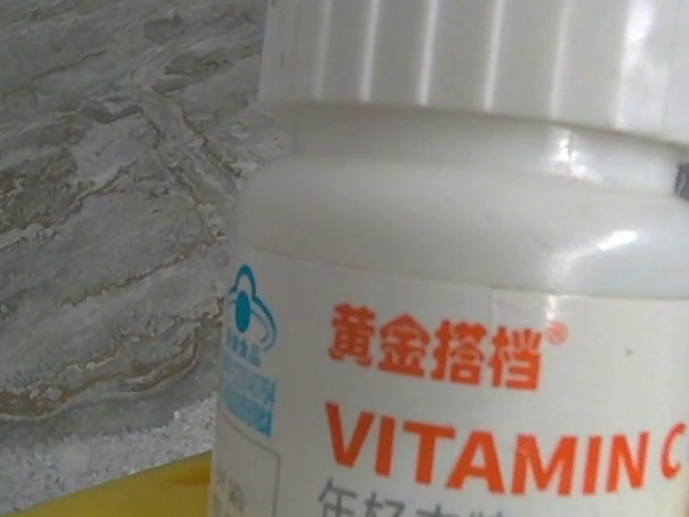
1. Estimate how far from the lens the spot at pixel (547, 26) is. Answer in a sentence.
The distance between the lens and the spot at pixel (547, 26) is 4cm.
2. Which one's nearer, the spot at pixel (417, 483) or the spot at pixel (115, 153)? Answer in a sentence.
Of the two, the spot at pixel (417, 483) and the spot at pixel (115, 153), the one nearest the camera is the spot at pixel (417, 483).
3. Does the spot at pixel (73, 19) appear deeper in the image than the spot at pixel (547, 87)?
Yes
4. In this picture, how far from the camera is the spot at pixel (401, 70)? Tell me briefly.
The spot at pixel (401, 70) sits 4cm from the camera.
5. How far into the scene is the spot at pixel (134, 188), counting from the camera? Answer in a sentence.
Along the camera's viewing axis, the spot at pixel (134, 188) is 35cm out.
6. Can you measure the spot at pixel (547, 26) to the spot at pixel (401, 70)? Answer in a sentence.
The spot at pixel (547, 26) and the spot at pixel (401, 70) sit about 1cm from each other.
